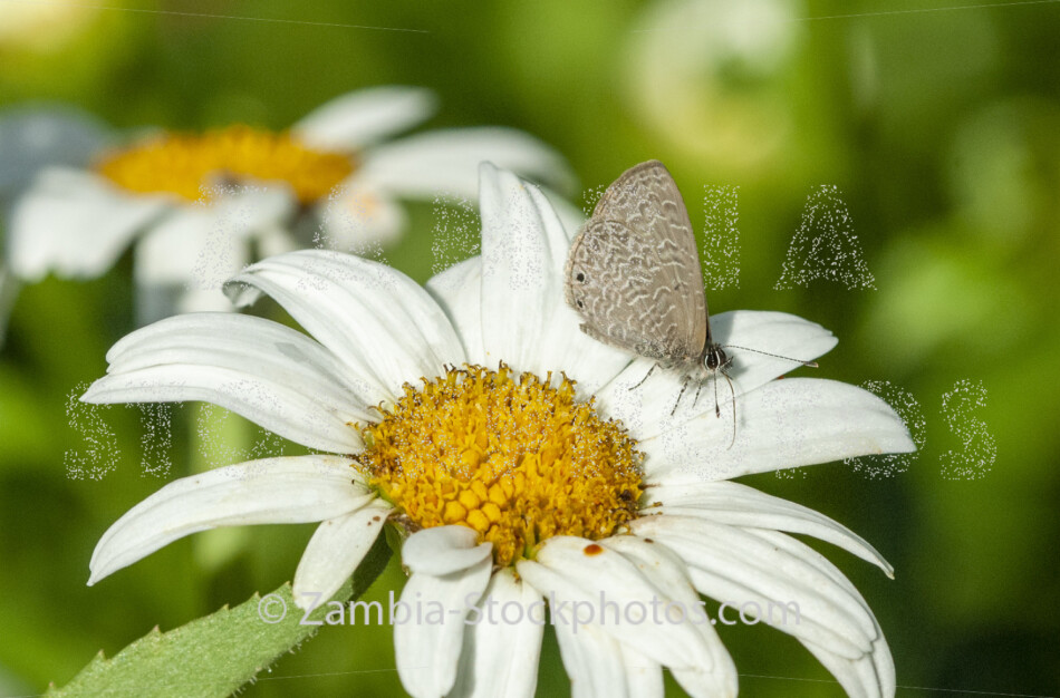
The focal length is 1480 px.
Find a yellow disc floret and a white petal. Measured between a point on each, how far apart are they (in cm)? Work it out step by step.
Yellow disc floret: pixel (503, 461), depth ~ 10.6 cm
White petal: pixel (242, 376), depth ~ 10.5 cm
Offset across the image ~ 1.9 cm
Depth offset = 10.6 - 10.5 = 0.1 cm
Distance = sqrt(offset across the image**2 + depth offset**2) = sqrt(1.9**2 + 0.1**2) = 1.9 cm
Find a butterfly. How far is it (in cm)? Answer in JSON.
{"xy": [647, 279], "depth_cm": 11.5}
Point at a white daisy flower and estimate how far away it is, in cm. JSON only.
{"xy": [253, 193], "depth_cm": 14.0}
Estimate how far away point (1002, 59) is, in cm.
12.9
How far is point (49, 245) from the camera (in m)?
0.137
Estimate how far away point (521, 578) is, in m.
0.100
